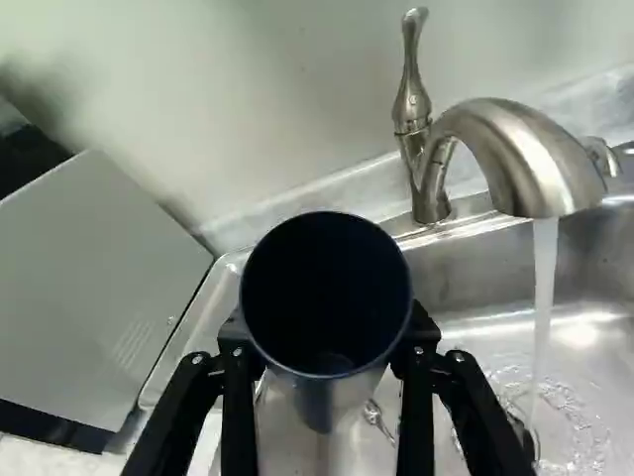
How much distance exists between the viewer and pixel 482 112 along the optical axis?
153mm

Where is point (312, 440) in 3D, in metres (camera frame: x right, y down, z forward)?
(-0.020, 0.297, 0.363)

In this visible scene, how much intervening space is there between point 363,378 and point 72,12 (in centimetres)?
59.9

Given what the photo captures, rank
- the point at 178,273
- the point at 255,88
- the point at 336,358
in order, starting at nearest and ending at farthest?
the point at 336,358, the point at 255,88, the point at 178,273

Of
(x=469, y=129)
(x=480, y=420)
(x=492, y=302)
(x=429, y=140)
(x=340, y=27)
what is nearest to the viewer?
(x=480, y=420)

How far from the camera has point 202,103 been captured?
39.9 cm

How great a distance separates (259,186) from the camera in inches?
19.79

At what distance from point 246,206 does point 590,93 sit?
61.0 centimetres

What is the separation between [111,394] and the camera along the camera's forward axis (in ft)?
1.086

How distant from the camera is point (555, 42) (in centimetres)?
30.7

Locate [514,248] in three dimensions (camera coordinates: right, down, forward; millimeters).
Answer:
(281, 1, 350)

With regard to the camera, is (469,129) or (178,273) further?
(178,273)

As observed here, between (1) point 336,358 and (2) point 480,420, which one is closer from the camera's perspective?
(2) point 480,420

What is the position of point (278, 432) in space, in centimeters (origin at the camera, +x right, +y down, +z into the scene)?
(-6.7, 26.5, 33.8)

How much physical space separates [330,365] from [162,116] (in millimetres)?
493

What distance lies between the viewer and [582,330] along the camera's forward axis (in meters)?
0.372

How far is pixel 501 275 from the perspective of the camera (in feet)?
1.257

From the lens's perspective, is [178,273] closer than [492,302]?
No

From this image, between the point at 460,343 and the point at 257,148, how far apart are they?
52.3 cm

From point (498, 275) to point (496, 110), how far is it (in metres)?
0.323

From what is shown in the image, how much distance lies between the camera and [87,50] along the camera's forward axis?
0.354 metres

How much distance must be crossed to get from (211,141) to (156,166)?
14.7cm

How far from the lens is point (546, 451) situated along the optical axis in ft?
1.006
